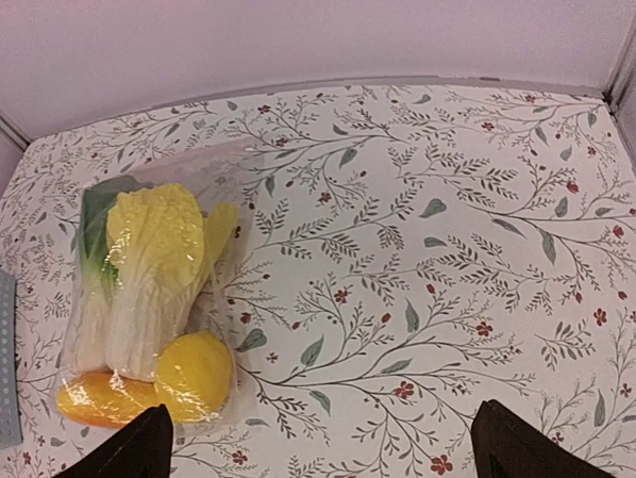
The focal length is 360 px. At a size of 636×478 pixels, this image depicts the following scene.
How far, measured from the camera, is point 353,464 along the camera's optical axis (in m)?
0.268

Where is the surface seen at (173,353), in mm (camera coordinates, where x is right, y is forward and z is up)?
(-124, 285, -99)

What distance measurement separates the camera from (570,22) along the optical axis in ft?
1.114

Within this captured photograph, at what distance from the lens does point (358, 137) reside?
16.75 inches

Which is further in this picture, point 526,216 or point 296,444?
point 526,216

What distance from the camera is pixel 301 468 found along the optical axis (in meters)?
0.274

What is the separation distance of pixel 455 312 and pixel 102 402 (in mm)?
332

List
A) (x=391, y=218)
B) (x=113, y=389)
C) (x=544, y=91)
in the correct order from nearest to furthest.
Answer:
(x=113, y=389) → (x=391, y=218) → (x=544, y=91)

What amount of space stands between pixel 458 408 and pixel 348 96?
15.57 inches

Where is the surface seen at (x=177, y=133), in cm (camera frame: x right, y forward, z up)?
(-21.1, 50.0, 15.8)

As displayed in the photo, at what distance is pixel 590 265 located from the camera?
299 millimetres

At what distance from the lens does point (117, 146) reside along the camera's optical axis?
526mm

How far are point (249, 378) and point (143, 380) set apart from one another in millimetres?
100

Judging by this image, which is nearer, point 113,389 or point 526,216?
point 113,389

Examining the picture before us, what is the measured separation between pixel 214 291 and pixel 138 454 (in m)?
0.303

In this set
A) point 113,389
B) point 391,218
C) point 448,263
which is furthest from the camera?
point 391,218

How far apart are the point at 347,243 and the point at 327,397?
15.2cm

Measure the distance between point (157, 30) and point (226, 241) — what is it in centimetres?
34.1

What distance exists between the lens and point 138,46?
0.457 metres

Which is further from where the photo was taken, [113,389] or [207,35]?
[207,35]

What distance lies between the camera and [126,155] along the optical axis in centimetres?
50.7

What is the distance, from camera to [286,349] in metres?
0.327

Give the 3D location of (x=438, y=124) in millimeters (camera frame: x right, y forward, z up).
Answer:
(148, 413, 141)
